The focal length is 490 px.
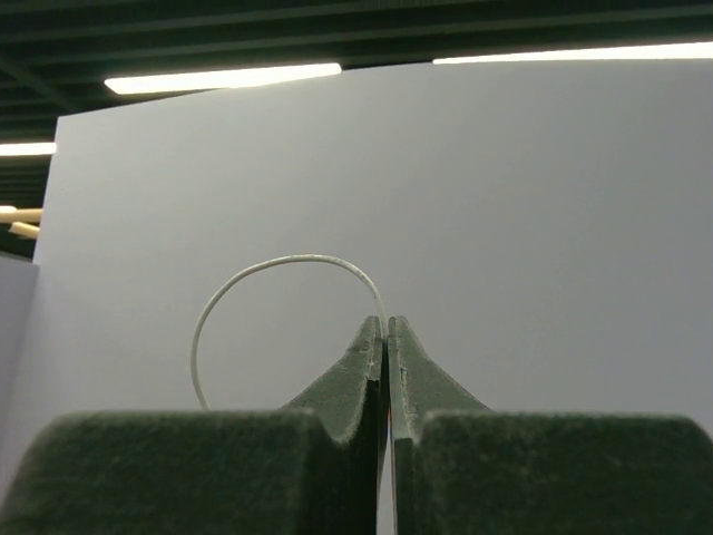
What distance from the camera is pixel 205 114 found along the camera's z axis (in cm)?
83.2

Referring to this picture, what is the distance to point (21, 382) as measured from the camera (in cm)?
83.0

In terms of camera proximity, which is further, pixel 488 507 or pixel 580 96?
pixel 580 96

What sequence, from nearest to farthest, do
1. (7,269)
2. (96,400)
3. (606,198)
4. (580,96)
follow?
(606,198)
(580,96)
(96,400)
(7,269)

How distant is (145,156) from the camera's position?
85.5 centimetres

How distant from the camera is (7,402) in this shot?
820mm

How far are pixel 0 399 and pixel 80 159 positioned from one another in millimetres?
424

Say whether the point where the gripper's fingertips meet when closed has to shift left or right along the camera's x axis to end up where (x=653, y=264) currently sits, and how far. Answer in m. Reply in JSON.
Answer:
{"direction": "right", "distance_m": 0.355}

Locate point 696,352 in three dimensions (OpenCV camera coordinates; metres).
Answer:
(0.396, 0.099, 0.530)

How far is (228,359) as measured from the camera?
0.716m

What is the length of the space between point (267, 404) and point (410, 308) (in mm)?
241

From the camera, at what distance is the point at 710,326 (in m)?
0.532

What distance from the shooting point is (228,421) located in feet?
0.116

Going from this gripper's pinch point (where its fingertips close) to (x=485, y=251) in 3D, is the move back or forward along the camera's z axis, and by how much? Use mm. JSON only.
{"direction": "forward", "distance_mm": 482}

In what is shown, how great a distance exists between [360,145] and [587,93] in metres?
0.325

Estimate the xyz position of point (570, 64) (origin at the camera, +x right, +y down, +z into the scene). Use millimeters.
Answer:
(298, -282, 653)

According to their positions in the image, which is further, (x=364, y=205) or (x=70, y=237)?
(x=70, y=237)

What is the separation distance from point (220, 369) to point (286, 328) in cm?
11.9

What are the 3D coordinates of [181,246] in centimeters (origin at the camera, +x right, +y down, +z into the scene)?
(-27.6, -3.2, 78.7)

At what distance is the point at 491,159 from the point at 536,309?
0.702ft

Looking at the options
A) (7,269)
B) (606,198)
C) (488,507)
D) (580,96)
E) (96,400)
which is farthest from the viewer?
(7,269)

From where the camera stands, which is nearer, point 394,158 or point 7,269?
point 394,158

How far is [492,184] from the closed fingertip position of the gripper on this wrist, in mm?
546

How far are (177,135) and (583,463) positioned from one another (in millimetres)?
902

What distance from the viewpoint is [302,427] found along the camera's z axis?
0.036 meters

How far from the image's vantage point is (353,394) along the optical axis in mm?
86

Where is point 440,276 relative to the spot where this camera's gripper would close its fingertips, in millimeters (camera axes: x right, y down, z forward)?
(104, -5, 493)
